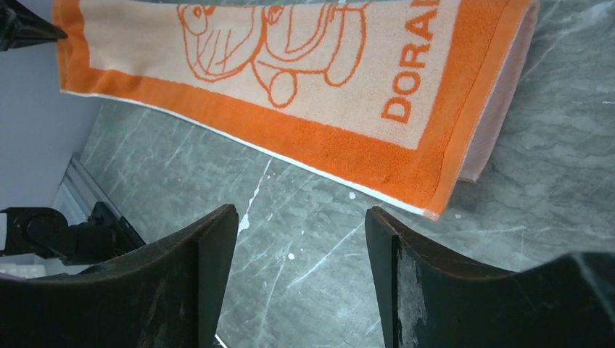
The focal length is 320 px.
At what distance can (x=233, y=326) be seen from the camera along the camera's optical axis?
0.36m

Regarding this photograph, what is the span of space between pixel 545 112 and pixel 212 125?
378mm

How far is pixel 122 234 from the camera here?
50.8 centimetres

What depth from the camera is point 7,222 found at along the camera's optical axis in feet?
1.32

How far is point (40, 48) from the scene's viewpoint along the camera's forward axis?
0.57m

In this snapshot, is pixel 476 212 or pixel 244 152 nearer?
pixel 476 212

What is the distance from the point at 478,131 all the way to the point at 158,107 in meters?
0.48

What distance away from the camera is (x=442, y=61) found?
0.27 meters

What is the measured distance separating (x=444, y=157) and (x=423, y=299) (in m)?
0.19

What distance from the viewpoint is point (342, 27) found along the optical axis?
333mm

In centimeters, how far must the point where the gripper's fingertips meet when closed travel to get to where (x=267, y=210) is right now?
22.3

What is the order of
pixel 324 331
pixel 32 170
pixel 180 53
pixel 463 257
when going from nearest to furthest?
pixel 463 257 < pixel 324 331 < pixel 180 53 < pixel 32 170

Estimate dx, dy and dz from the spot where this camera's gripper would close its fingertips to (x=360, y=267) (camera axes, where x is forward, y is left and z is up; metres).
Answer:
(0.145, -0.050, -0.070)

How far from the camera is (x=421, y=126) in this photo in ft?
0.90

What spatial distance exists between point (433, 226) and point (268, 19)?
312 millimetres

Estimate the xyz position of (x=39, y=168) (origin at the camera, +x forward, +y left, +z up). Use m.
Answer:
(0.654, 0.575, 0.008)

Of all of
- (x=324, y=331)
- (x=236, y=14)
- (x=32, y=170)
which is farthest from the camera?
(x=32, y=170)

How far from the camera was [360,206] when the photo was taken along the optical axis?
30.5cm

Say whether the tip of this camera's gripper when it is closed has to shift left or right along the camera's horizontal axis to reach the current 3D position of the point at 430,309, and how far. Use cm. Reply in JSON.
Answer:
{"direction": "right", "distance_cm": 3.2}

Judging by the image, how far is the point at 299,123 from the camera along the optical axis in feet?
1.15

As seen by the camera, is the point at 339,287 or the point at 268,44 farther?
the point at 268,44

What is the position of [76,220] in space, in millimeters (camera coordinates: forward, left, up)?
(621, 473, -95)

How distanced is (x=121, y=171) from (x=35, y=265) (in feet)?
0.88

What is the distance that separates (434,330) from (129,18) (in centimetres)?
63.7

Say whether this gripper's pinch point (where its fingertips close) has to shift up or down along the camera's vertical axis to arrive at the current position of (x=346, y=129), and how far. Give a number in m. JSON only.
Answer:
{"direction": "up", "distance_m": 0.062}

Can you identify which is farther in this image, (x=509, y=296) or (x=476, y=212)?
(x=476, y=212)

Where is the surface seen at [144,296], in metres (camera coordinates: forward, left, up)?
(0.067, 0.036, -0.027)
